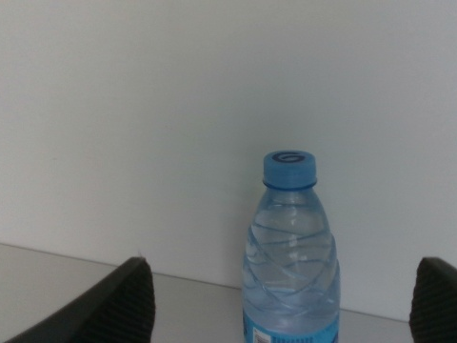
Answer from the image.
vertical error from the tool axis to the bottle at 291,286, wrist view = Down: 90 mm
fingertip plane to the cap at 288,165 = 160 mm
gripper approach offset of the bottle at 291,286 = 128 mm
